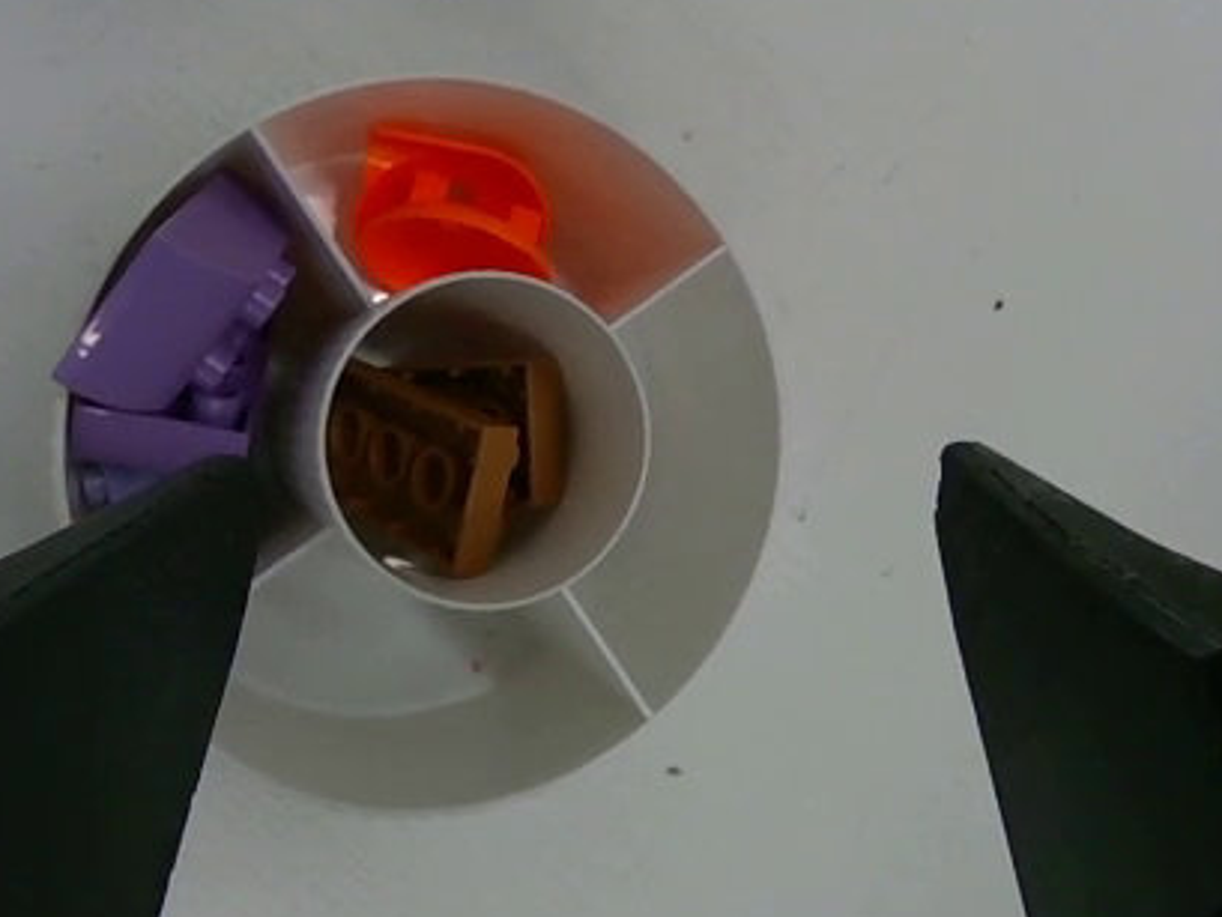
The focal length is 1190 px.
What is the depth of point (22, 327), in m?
0.292
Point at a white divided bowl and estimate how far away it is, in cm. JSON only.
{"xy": [386, 685], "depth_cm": 30.4}
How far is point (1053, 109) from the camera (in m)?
0.426
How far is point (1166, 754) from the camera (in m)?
0.084
